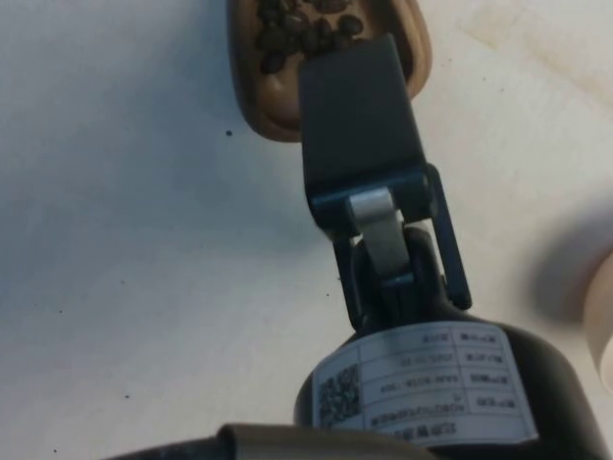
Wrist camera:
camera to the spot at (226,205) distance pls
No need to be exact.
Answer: roughly 28 centimeters
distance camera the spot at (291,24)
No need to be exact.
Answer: roughly 22 centimeters
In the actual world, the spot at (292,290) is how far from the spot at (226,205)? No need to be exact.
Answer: roughly 7 centimeters
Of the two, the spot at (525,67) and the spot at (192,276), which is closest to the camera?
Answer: the spot at (525,67)
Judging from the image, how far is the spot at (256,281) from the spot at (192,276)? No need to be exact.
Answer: roughly 3 centimeters
